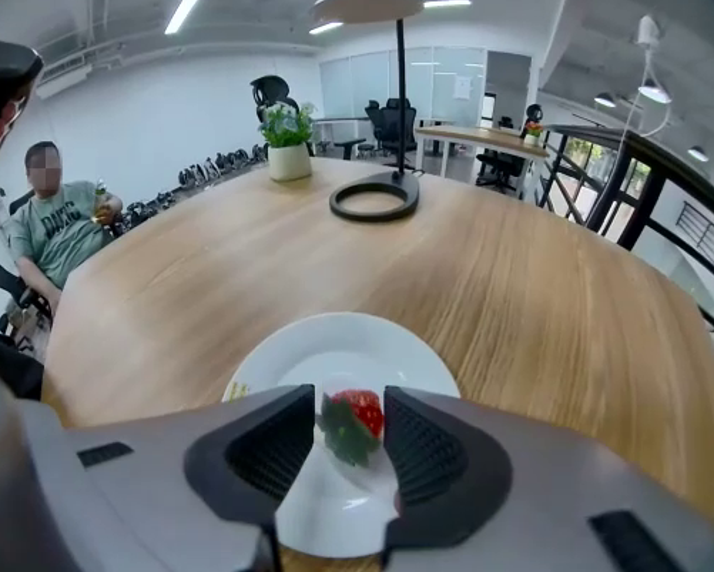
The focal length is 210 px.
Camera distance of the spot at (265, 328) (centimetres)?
17.6 centimetres
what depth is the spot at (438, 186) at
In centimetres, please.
42.1 centimetres
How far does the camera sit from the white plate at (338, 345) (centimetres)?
15.8 centimetres
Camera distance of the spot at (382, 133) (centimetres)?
266.9 centimetres
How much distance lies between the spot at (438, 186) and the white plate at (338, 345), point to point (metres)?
0.415 metres
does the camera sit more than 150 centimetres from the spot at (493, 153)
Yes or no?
yes
